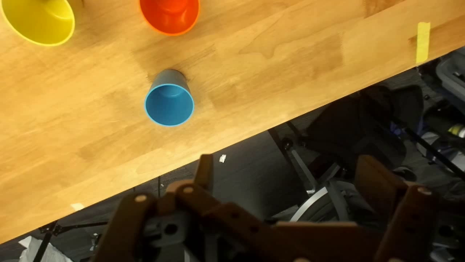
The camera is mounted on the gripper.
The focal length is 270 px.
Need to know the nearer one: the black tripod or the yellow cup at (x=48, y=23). The yellow cup
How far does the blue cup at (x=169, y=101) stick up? Approximately 0.084 m
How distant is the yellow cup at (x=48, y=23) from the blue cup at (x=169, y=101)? Approximately 0.207 m
